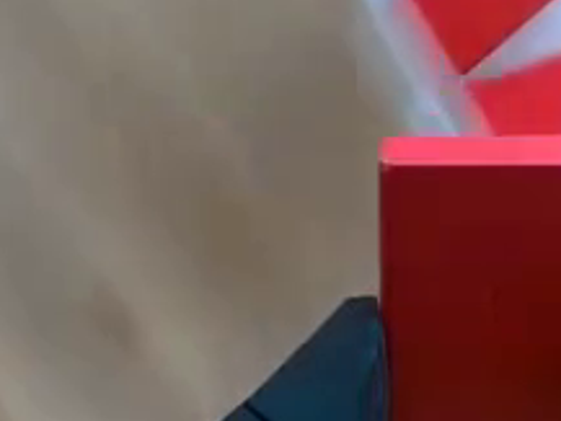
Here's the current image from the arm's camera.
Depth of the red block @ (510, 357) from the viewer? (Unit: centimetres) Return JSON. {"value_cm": 9.1}
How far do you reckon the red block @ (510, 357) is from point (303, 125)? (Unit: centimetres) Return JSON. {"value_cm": 16.5}
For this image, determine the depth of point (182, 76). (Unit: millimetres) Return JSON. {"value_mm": 245}
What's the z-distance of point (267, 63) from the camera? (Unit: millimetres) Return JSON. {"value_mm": 247}
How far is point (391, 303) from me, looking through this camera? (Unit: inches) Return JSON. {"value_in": 3.6}
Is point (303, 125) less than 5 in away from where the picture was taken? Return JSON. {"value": false}
